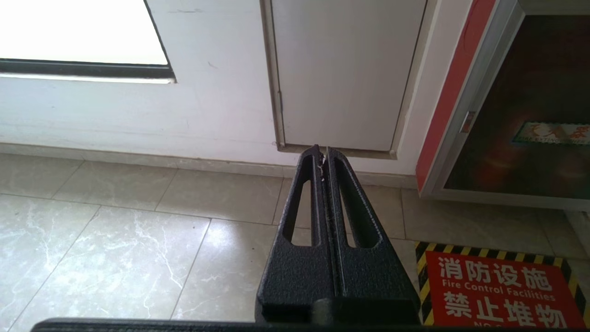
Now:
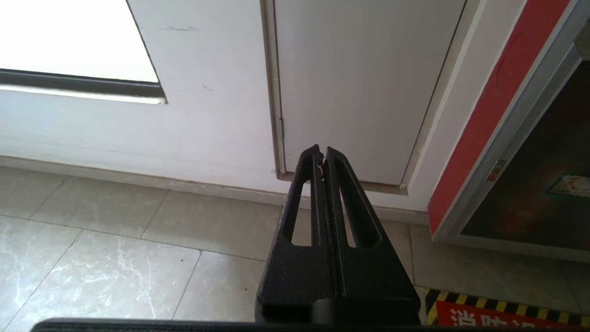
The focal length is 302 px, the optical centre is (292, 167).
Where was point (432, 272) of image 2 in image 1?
[421, 228]
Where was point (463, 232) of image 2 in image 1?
[445, 186]
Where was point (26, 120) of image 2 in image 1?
[46, 107]
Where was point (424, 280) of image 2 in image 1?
[414, 234]
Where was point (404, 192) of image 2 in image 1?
[394, 157]
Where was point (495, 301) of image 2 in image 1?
[478, 249]
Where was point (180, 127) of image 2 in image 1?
[188, 105]
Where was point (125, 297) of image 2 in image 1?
[144, 260]
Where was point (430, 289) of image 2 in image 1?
[420, 242]
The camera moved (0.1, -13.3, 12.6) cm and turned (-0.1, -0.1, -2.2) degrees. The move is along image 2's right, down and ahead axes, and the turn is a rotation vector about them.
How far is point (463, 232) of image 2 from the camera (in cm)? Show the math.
In image 1: (445, 186)
Lens distortion: small
Corrected for the turn = (445, 186) rotated by (0.1, 0.1, 2.2) degrees = (445, 191)
Disparity in y = 191 - 232 = -41 px
Pixels from centre = 191 - 167 = 24 px
Depth = (focal length · move down - pixels from centre · move ahead) / disparity = (302 · (-13.3) - 24 · 12.6) / (-41) = (-4016.6 - 302.4) / (-41) = -4319 / (-41) = 105.3 cm
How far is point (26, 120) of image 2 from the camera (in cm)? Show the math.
In image 1: (46, 107)
Lens distortion: small
Corrected for the turn = (46, 107) rotated by (0.1, 0.1, 2.2) degrees = (49, 97)
Disparity in x = 49 - 26 = 23 px
Pixels from centre = 49 - 292 = -243 px
Depth = (focal length · move right - pixels from centre · move ahead) / disparity = (302 · 0.1 - (-243) · 12.6) / 23 = (30.2 - (-3061.8)) / 23 = 3092 / 23 = 134.4 cm
